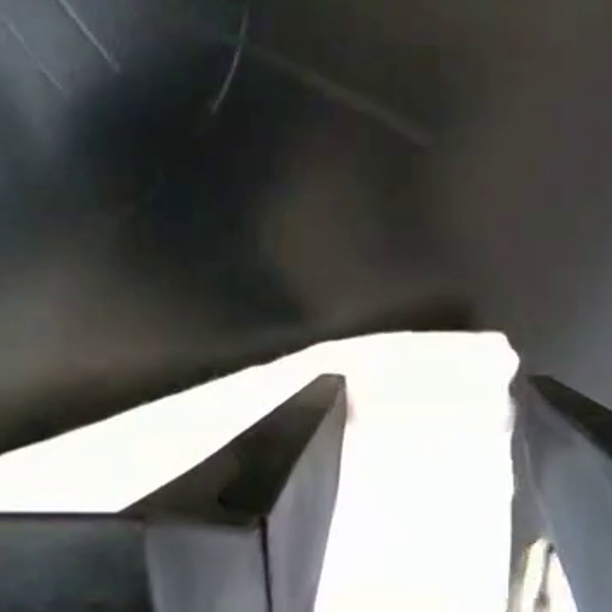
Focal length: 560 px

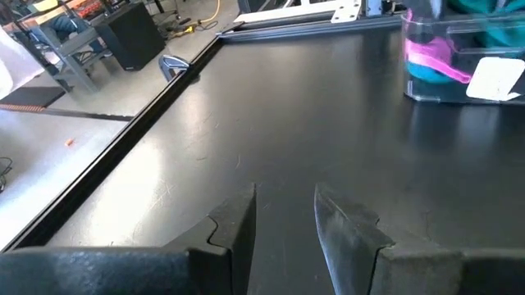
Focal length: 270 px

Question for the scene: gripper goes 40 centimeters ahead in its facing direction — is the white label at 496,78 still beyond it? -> Nope
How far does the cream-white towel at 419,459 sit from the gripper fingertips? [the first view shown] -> Roughly 1.1 centimeters
